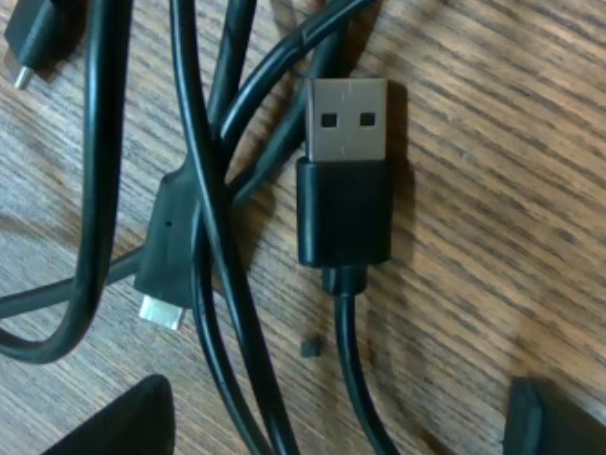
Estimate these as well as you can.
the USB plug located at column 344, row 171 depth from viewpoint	9 cm
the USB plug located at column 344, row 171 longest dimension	3 cm
